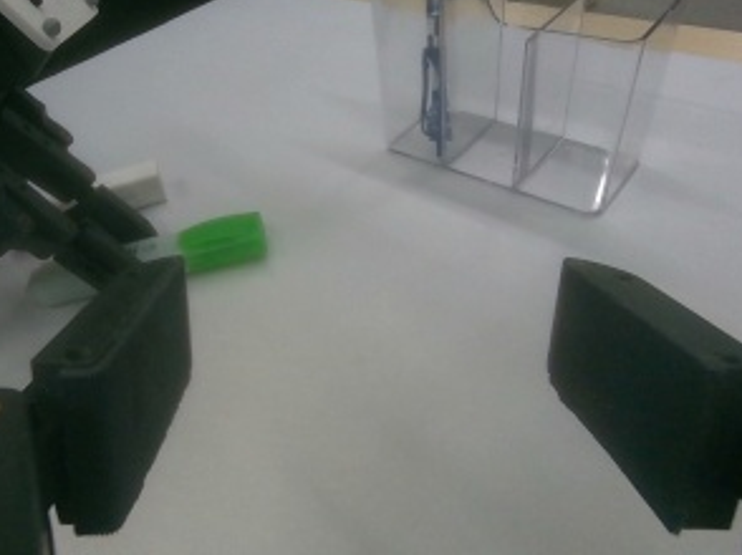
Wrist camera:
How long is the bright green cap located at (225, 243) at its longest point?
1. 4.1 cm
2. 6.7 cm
1.
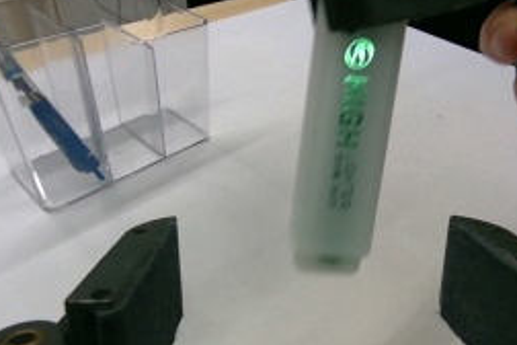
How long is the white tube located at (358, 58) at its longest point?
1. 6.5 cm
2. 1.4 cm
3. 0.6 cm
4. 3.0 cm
1.
